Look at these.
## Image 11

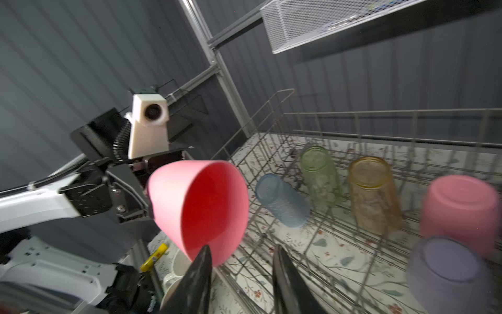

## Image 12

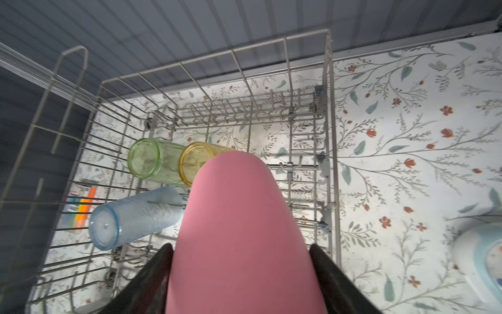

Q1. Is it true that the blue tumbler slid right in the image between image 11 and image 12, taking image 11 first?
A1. no

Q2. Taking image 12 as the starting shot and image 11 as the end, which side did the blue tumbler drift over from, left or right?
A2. left

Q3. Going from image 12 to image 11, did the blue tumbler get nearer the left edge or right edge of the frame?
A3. right edge

